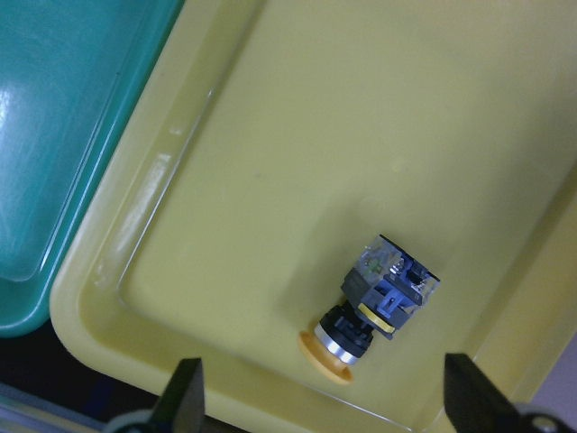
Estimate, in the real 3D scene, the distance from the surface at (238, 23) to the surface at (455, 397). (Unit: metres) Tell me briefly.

distance from the surface at (238, 23) to the surface at (455, 397) is roughly 0.187 m

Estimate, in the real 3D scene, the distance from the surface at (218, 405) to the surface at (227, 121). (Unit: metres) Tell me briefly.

distance from the surface at (218, 405) to the surface at (227, 121) is roughly 0.151 m

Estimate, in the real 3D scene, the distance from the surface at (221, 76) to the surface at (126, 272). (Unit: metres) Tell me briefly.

distance from the surface at (221, 76) to the surface at (126, 272) is roughly 0.117 m

